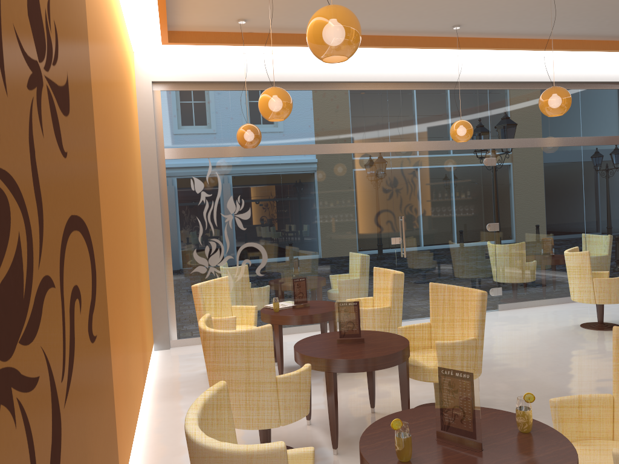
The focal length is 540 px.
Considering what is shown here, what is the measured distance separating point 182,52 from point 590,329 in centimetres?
633

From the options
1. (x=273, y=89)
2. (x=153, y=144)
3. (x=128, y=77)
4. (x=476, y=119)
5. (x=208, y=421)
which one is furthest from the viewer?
(x=476, y=119)

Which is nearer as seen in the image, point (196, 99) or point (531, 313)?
point (196, 99)

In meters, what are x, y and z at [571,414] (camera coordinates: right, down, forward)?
(1.32, 0.92, 2.70)

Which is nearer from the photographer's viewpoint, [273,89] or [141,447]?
[141,447]

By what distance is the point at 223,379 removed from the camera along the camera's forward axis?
3371 mm

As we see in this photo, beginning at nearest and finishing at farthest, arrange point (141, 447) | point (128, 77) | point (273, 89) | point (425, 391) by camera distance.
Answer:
point (141, 447) < point (273, 89) < point (425, 391) < point (128, 77)

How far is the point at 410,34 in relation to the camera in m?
7.20

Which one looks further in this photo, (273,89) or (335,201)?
(335,201)

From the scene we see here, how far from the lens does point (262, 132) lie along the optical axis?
24.2ft

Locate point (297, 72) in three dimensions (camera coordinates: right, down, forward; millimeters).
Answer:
(-162, -2198, 7369)

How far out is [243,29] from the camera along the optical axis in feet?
21.8

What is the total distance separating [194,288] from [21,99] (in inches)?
161

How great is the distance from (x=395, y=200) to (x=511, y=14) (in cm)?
283

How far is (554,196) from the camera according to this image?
27.8 ft

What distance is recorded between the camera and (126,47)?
5685mm

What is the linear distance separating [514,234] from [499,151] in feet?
4.30

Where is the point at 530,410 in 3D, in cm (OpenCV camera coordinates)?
(95, 77, 231)

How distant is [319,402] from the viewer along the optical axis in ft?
15.6

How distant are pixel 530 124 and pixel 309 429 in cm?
629

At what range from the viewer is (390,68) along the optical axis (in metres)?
7.69

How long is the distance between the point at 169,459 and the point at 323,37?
300 cm

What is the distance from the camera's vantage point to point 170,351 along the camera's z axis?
22.8 ft
